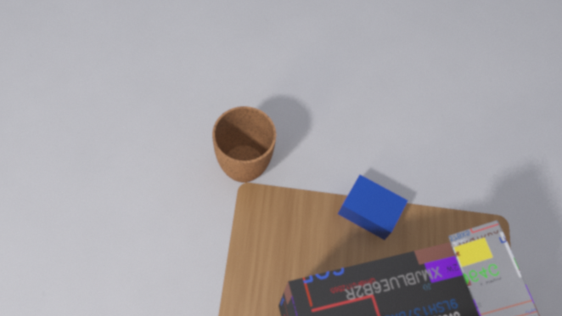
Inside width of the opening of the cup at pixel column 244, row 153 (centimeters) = 4.2
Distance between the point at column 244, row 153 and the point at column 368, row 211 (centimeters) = 10.8
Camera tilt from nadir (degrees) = 25
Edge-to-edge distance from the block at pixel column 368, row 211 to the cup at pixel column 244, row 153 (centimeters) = 6.2
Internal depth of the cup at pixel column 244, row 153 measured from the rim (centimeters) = 4.9
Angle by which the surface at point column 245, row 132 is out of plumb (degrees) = 10
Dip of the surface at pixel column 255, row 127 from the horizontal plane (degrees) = 85
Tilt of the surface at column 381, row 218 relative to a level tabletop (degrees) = 0
